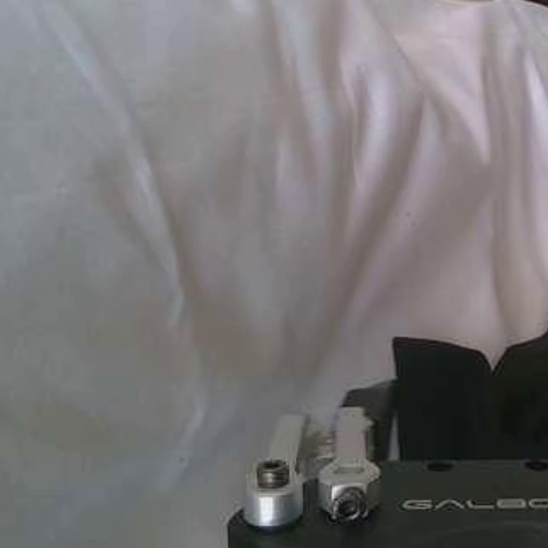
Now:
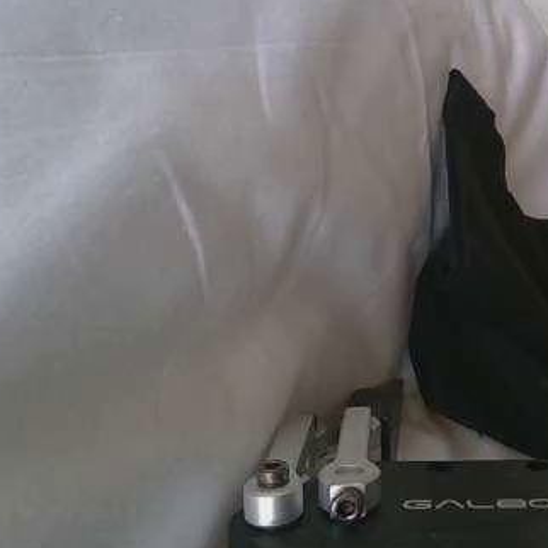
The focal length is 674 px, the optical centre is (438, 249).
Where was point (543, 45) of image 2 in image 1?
[417, 101]
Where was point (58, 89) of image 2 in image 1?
out of view
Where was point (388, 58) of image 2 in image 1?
[74, 203]
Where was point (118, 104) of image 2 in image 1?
out of view
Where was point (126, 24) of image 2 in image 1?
out of view
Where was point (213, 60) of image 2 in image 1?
out of view
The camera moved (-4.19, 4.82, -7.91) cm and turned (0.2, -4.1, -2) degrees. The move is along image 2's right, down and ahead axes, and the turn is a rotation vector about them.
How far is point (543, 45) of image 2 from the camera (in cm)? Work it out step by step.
Match in image 1: (417, 101)
Lens distortion: small
Without the rotation = (417, 101) rotated by (-0.2, 4.1, 2) degrees = (470, 104)
Parallax in x = 470 - 543 = -73 px
Pixels from centre = 470 - 438 = 32 px
Depth = (focal length × move right - pixels from centre × move ahead) / parallax = (674 × (-4.19) - 32 × (-7.91)) / (-73) = (-2824.06 - (-253.12)) / (-73) = -2570.94 / (-73) = 35.2 cm
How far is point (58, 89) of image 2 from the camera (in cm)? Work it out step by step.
Match in image 1: out of view, so can't triangulate
Depth by eye ≈ 10.8 cm
